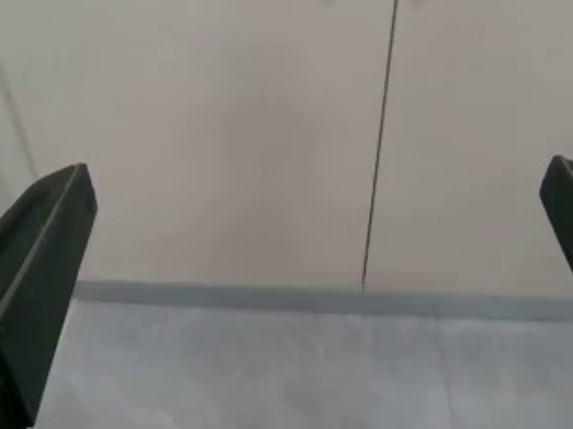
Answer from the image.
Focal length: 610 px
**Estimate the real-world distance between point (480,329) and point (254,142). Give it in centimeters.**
approx 45.0 centimetres

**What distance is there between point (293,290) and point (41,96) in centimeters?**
Roughly 38.6 centimetres.

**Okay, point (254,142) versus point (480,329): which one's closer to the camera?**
Point (254,142) is closest.

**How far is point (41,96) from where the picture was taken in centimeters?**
Approximately 61.1 centimetres.

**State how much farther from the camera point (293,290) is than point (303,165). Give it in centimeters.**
About 13.8 centimetres further away.

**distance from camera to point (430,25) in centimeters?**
Point (430,25) sits about 54.1 centimetres away.

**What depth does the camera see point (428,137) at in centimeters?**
It's roughly 62.1 centimetres from the lens.

